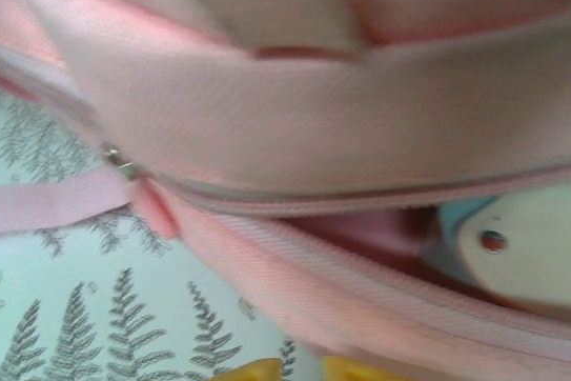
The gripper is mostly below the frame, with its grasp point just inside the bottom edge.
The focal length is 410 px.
**How far past the fingertips, in the pointing direction, is the pink strap in meters?**
0.101

**Align with the pink strap: left or right?**
left

